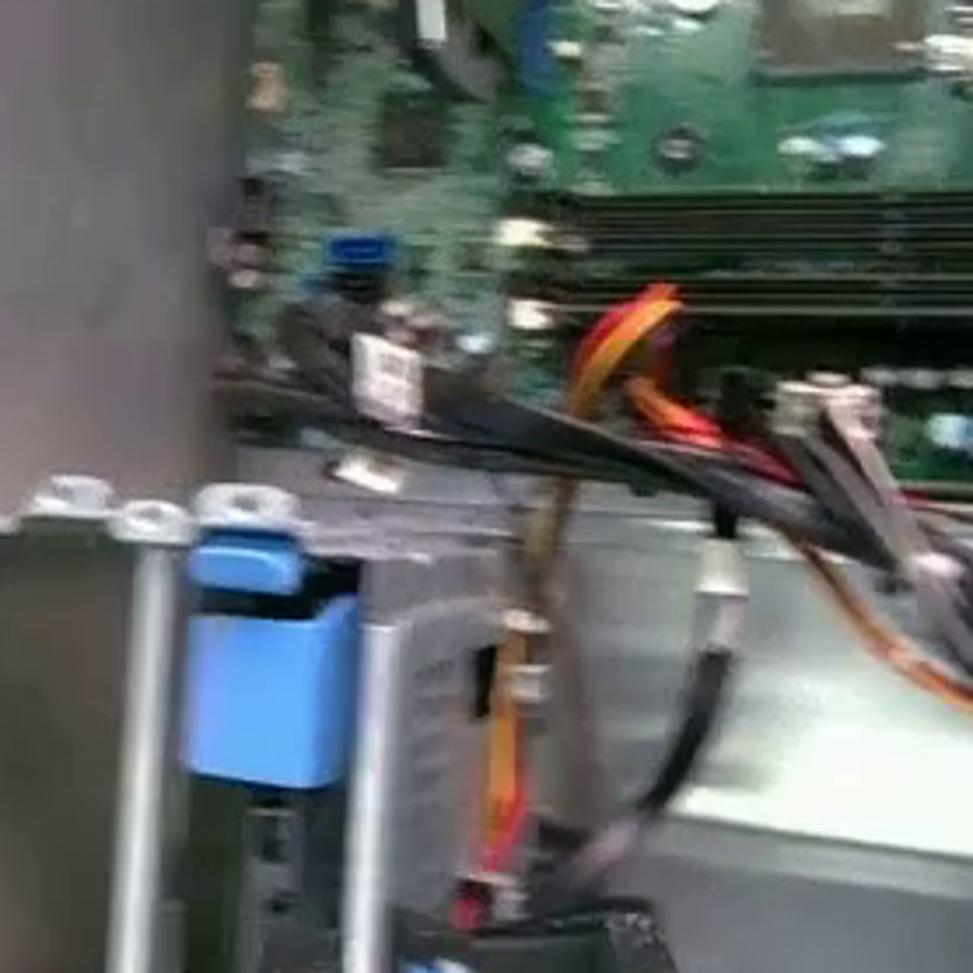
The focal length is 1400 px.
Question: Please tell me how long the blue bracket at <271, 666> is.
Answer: around 4.1 centimetres

